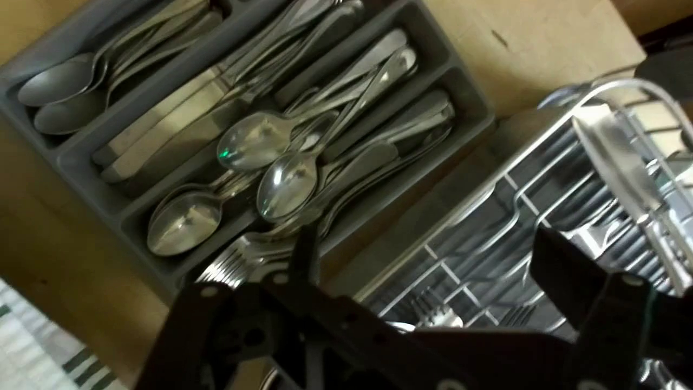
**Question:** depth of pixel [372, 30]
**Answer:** 32.0 centimeters, roughly.

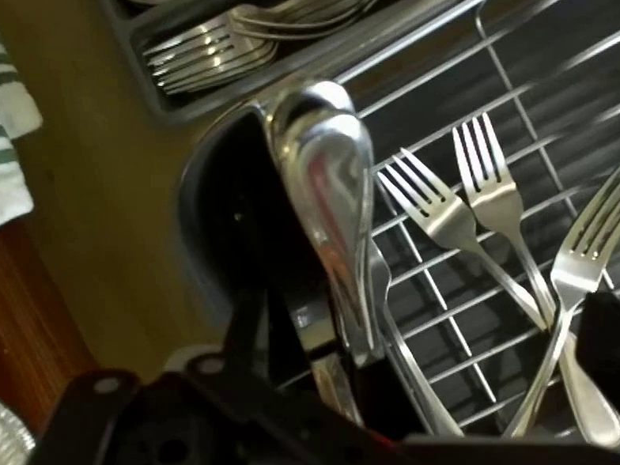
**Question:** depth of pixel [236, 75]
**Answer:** 35.3 centimeters, roughly.

